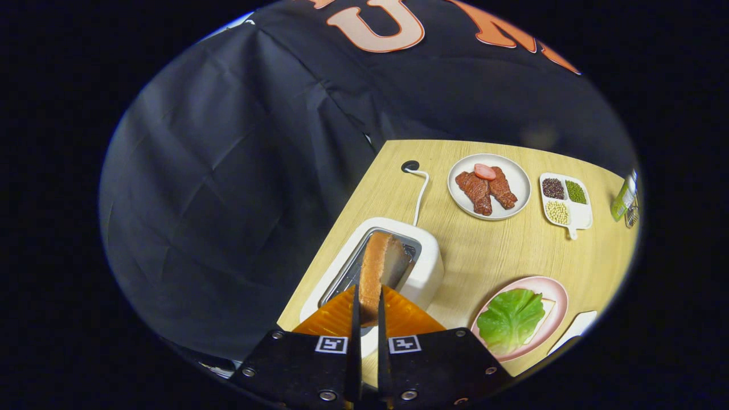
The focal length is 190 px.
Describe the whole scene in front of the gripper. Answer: A gripper with orange fingers is at a slice of bread over a white toaster on a light wooden table. Around it are a plate of brown meat pieces, a divided white dish of small items, and a pink-rimmed plate with a green leaf. Dark cloth hangs behind the table, with large orange letters on it.
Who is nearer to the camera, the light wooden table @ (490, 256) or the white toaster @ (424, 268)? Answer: The white toaster is the nearer one.
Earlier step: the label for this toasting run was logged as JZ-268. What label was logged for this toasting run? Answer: JZ-268
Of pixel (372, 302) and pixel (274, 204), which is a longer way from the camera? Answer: Pixel (274, 204), it's more distant.
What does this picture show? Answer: It shows a robot-style gripper at a slice of bread over a toaster, on a table set with several plates of food.
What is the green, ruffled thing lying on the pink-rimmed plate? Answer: It is a lettuce leaf.
